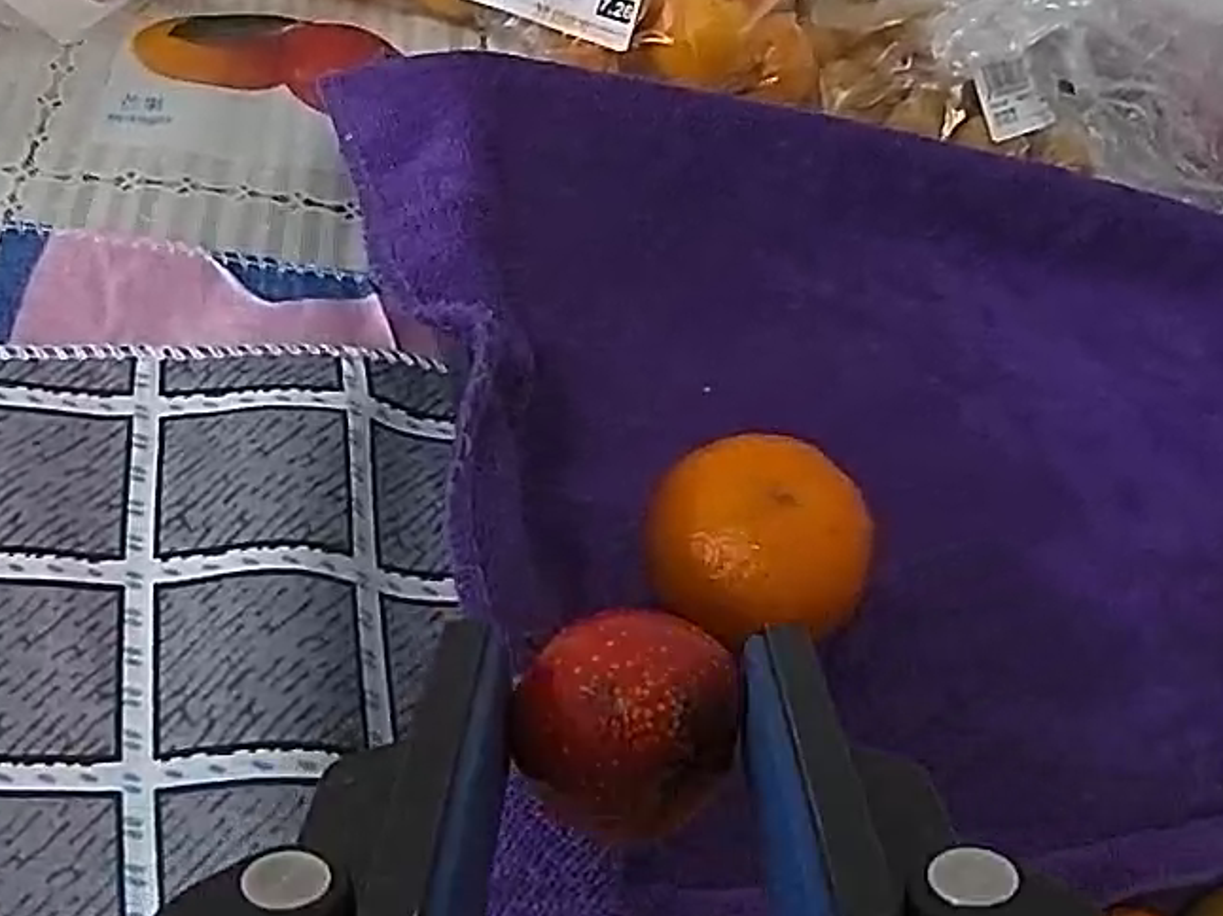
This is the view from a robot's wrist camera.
Teleop here, how wide is the red fruit @ (625, 718) so I can set the jaws? (in cm)
Answer: around 2.3 cm
ok so the red fruit @ (625, 718) and the purple towel @ (1098, 409), which one is further away from the camera in this shot
Answer: the purple towel
Compute the norm of the vector from the red fruit @ (625, 718) to the purple towel @ (1098, 409). (in cm)
Answer: around 23.7 cm
